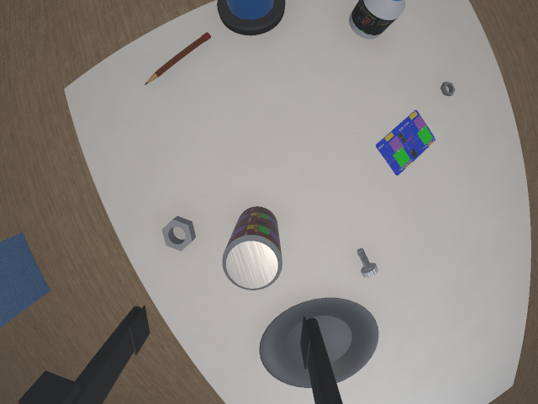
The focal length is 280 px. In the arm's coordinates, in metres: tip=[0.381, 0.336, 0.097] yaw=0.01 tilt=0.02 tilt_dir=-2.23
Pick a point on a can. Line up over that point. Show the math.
Can: pixel (254, 250)
Where the gripper would land: (239, 261)
Gap right in the picture ≈ 0.013 m
Gap up in the picture ≈ 0.010 m
Picture right, in the arm's axes = (cos(yaw), sin(yaw)) = (cos(0.01), sin(0.01)) = (1.000, 0.010)
Picture up, in the arm's axes = (-sin(yaw), cos(yaw)) = (-0.010, 1.000)
Move = gap right × picture right + gap up × picture up = 0.013 × (1.000, 0.010) + 0.010 × (-0.010, 1.000) = (0.013, 0.010) m
Goal = tip + move = (0.381, 0.336) + (0.013, 0.010) = (0.394, 0.346) m
Distance to move = √(0.013² + 0.010²) = 0.016 m
Lined up already (within 0.02 m)? 0.016 < 0.02, so yes
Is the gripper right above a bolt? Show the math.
Bolt: pixel (367, 265)
Where the gripper would land: (239, 261)
Gap right in the picture ≈ 0.165 m
Gap up in the picture ≈ -0.054 m
Picture right, in the arm's axes = (cos(yaw), sin(yaw)) = (cos(0.01), sin(0.01)) = (1.000, 0.010)
Picture up, in the arm's axes = (-sin(yaw), cos(yaw)) = (-0.010, 1.000)
Move = gap right × picture right + gap up × picture up = 0.165 × (1.000, 0.010) + (-0.054) × (-0.010, 1.000) = (0.166, -0.052) m
Goal = tip + move = (0.381, 0.336) + (0.166, -0.052) = (0.547, 0.284) m
Distance to move = √(0.166² + (-0.052)²) = 0.174 m
Lined up (within 0.02 m)? 0.174 ≥ 0.02, so no
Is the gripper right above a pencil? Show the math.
Pencil: pixel (179, 56)
Where the gripper would land: (239, 261)
Gap right in the picture ≈ -0.100 m
Gap up in the picture ≈ 0.218 m
Picture right, in the arm's axes = (cos(yaw), sin(yaw)) = (cos(0.01), sin(0.01)) = (1.000, 0.010)
Picture up, in the arm's axes = (-sin(yaw), cos(yaw)) = (-0.010, 1.000)
Move = gap right × picture right + gap up × picture up = -0.100 × (1.000, 0.010) + 0.218 × (-0.010, 1.000) = (-0.102, 0.217) m
Goal = tip + move = (0.381, 0.336) + (-0.102, 0.217) = (0.279, 0.553) m
Distance to move = √((-0.102)² + 0.217²) = 0.240 m
Lined up (within 0.02 m)? 0.240 ≥ 0.02, so no
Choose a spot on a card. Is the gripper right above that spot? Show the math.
Card: pixel (405, 142)
Where the gripper would land: (239, 261)
Gap right in the picture ≈ 0.211 m
Gap up in the picture ≈ 0.119 m
Picture right, in the arm's axes = (cos(yaw), sin(yaw)) = (cos(0.01), sin(0.01)) = (1.000, 0.010)
Picture up, in the arm's axes = (-sin(yaw), cos(yaw)) = (-0.010, 1.000)
Move = gap right × picture right + gap up × picture up = 0.211 × (1.000, 0.010) + 0.119 × (-0.010, 1.000) = (0.210, 0.121) m
Goal = tip + move = (0.381, 0.336) + (0.210, 0.121) = (0.591, 0.457) m
Distance to move = √(0.210² + 0.121²) = 0.242 m
Lined up (within 0.02 m)? 0.242 ≥ 0.02, so no
